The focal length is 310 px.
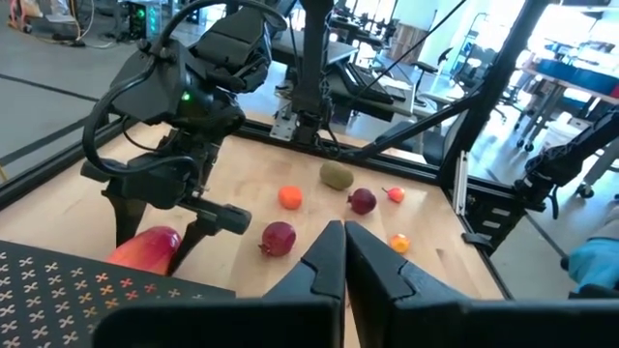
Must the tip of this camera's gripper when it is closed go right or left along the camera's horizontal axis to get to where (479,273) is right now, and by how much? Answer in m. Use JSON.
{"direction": "right", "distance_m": 0.276}

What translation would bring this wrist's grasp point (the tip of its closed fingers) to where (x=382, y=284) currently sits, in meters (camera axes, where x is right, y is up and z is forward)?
(0.004, -0.003, -0.046)

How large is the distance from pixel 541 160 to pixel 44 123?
2.77 m

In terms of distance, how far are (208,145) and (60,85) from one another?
3168 millimetres

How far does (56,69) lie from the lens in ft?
9.55

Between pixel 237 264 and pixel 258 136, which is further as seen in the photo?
pixel 258 136

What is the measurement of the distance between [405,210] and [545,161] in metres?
0.41

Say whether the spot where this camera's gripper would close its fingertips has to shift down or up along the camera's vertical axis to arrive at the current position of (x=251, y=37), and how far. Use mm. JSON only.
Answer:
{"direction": "up", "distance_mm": 171}

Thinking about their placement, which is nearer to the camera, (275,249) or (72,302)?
(72,302)

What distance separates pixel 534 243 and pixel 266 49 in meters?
2.71

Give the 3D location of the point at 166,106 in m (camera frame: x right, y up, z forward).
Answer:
(-0.120, 0.058, 0.257)

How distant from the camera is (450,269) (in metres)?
0.52

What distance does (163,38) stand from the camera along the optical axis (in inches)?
10.47

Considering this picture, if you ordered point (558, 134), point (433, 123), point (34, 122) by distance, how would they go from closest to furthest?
point (433, 123) < point (34, 122) < point (558, 134)

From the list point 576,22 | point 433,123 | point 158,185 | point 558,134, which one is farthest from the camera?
point 576,22

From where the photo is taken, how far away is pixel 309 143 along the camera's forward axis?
75.7 cm

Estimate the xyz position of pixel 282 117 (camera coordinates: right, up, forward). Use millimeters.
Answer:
(-78, 160, 842)

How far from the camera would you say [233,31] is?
13.38 inches

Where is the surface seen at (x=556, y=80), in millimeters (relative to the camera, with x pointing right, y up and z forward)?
(2894, 1143, 3664)

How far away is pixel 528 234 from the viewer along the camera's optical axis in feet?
7.97

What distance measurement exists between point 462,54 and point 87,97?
450.3 centimetres

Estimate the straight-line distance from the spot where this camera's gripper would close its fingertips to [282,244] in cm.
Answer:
33.5

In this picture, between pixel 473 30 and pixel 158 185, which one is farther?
pixel 473 30

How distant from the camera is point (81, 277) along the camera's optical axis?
7.92 inches

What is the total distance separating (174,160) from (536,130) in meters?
4.63

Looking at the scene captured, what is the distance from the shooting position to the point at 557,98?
371.2 centimetres

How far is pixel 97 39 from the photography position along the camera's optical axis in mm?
3953
